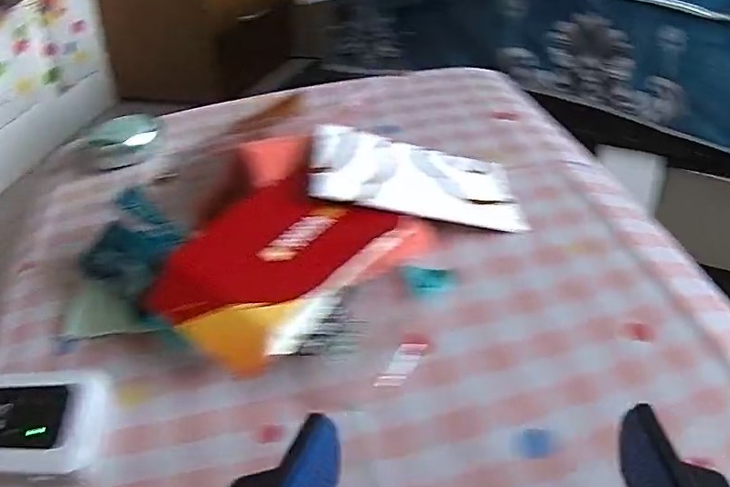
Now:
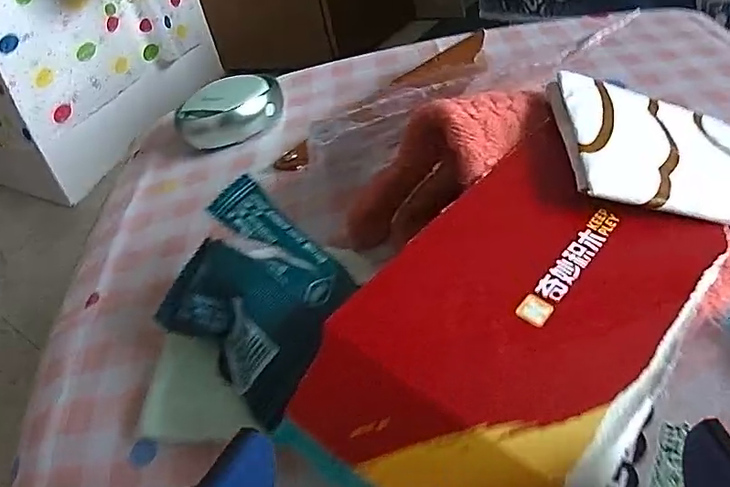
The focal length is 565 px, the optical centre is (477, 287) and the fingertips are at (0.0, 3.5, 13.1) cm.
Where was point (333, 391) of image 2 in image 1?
[168, 288]
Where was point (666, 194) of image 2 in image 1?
[371, 196]
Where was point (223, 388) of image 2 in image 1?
[119, 304]
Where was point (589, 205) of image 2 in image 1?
[318, 202]
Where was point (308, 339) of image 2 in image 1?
[164, 271]
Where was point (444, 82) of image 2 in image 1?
[268, 127]
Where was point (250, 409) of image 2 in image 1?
[136, 311]
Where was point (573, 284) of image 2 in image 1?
[295, 242]
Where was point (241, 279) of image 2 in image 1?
[134, 241]
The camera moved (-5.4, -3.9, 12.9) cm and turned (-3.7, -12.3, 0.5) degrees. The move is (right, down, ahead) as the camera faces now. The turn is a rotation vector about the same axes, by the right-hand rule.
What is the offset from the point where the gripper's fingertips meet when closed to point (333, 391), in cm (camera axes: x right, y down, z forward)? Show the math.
In image 1: (168, 288)
Lens distortion: large, but it has little effect on this depth
Without the rotation = (168, 288) rotated by (3.7, 12.3, -0.5) degrees = (310, 255)
Disparity in y = 255 - 391 = -136 px
Pixels from centre = 255 - 287 = -32 px
Depth = (focal length × move down - pixels from centre × move ahead) / disparity = (565 × (-3.9) - (-32) × 12.9) / (-136) = (-2203.5 - (-412.8)) / (-136) = -1790.7 / (-136) = 13.2 cm
Right of the camera ≈ -3.5 cm
Down from the camera ≈ 2.5 cm
Offset = (right, down, depth) - fingertips = (-3.5, 2.5, 13.2) - (0.0, 3.5, 13.1) = (-3.5, -1.0, 0.1) cm
Between the fingers? maybe
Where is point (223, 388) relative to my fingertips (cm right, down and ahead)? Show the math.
In image 1: (119, 304)
Lens distortion: large, but it has little effect on this depth
Without the rotation = (119, 304) rotated by (3.7, 12.3, -0.5) degrees = (271, 270)
Disparity in y = 270 - 388 = -118 px
Pixels from centre = 270 - 287 = -17 px
Depth = (focal length × move down - pixels from centre × move ahead) / disparity = (565 × (-3.9) - (-17) × 12.9) / (-118) = (-2203.5 - (-219.3)) / (-118) = -1984.2 / (-118) = 16.8 cm
Right of the camera ≈ -8.2 cm
Down from the camera ≈ 3.3 cm
Offset = (right, down, depth) - fingertips = (-8.2, 3.3, 16.8) - (0.0, 3.5, 13.1) = (-8.2, -0.2, 3.7) cm
Between the fingers? no
